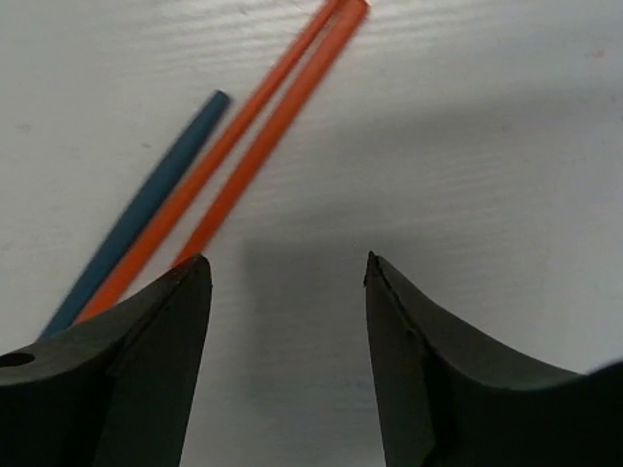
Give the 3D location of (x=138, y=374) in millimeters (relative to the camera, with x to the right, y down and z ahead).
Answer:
(-28, 23, 87)

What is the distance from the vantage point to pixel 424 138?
164 millimetres

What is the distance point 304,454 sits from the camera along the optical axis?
0.657 ft

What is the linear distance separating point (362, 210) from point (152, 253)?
7.4cm

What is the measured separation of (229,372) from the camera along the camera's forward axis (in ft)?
0.633

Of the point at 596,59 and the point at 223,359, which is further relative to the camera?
the point at 223,359

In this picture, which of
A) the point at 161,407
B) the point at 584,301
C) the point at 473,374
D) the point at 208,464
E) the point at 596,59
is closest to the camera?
the point at 473,374

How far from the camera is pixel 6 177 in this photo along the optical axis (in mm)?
178

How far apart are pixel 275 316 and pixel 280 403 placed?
0.114 ft

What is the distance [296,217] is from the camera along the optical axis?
175 millimetres

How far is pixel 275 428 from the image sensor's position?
0.198m

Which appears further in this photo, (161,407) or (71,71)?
(71,71)

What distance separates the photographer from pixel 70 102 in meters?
0.169

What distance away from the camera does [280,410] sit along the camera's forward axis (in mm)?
196

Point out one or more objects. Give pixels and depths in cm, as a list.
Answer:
- dark blue plastic handle [142, 210]: 17.6 cm
- white table [551, 83]: 15.7 cm

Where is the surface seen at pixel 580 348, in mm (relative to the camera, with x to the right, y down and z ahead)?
(92, 39, 181)

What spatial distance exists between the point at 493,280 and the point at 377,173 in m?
0.053

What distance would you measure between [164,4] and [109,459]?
0.437ft
